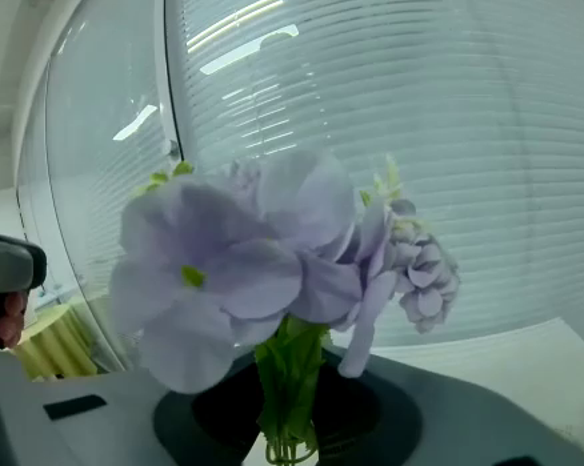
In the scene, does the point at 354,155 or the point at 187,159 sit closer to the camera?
the point at 354,155

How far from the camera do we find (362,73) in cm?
24.4

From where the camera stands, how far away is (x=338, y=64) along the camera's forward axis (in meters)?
0.25

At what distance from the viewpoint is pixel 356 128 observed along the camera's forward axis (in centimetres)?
26.6

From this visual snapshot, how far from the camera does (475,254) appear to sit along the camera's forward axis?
0.24m

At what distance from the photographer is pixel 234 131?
32.7 cm

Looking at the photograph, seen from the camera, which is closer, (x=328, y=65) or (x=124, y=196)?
(x=328, y=65)

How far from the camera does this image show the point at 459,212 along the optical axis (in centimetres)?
24.0

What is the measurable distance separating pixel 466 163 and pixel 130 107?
2.326ft

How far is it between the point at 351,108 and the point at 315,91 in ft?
0.20

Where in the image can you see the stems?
(288, 414)

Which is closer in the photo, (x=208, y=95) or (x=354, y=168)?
(x=354, y=168)

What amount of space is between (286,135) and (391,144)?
0.516ft

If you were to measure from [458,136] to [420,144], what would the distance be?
5.8 centimetres

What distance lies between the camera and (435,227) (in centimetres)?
25.6

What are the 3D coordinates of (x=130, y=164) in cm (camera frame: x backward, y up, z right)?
(-42.9, 18.2, -41.3)

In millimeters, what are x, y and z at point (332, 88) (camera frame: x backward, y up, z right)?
(-263, 215, 58)

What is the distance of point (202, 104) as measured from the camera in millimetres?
335
